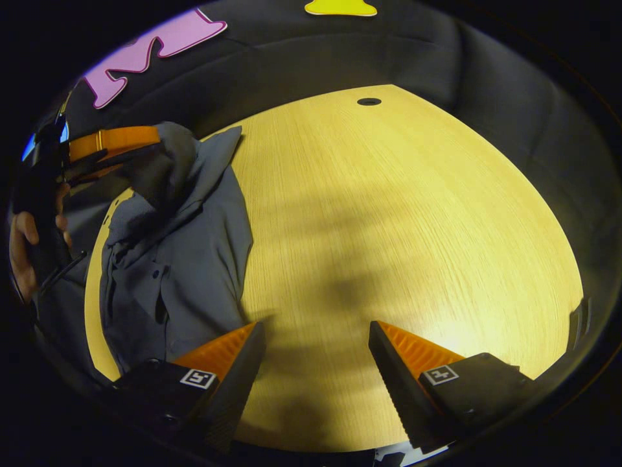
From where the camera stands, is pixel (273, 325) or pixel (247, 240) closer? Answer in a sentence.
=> Of pixel (273, 325) and pixel (247, 240), the lower depth value goes to pixel (273, 325).
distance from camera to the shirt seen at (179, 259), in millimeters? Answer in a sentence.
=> The depth of the shirt seen at (179, 259) is 254 mm.
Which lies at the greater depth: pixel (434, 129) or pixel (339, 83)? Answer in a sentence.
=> In terms of distance to the camera, between pixel (434, 129) and pixel (339, 83) the larger belongs to pixel (339, 83).
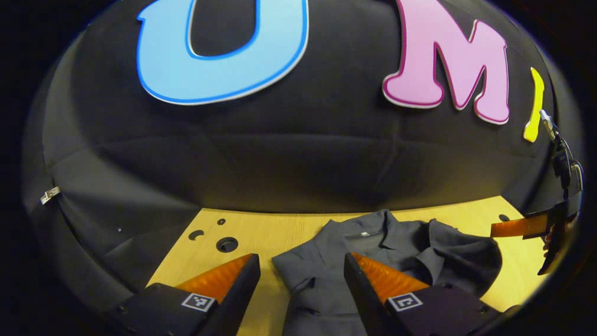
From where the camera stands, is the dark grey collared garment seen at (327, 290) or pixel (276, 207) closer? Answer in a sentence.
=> Of the dark grey collared garment seen at (327, 290) and pixel (276, 207), the lower depth value goes to the dark grey collared garment seen at (327, 290).
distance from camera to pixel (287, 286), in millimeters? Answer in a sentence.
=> The depth of pixel (287, 286) is 261 mm.
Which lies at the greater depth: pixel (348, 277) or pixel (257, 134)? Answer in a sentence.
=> In terms of distance to the camera, between pixel (348, 277) and pixel (257, 134) the larger belongs to pixel (257, 134).
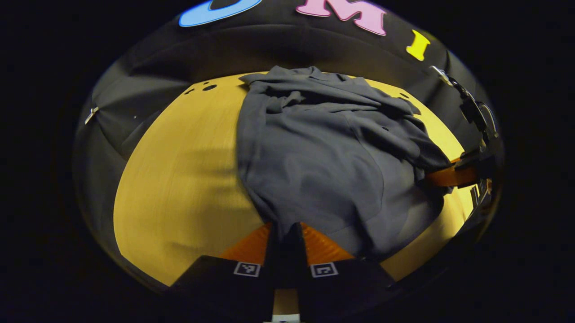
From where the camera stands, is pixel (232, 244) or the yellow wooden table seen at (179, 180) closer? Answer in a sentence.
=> Of pixel (232, 244) and the yellow wooden table seen at (179, 180), the lower depth value goes to pixel (232, 244).
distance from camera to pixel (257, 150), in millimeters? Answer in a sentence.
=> The depth of pixel (257, 150) is 187 mm.
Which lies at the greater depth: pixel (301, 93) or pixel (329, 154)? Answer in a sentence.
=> In terms of distance to the camera, between pixel (301, 93) and pixel (329, 154) the larger belongs to pixel (301, 93).
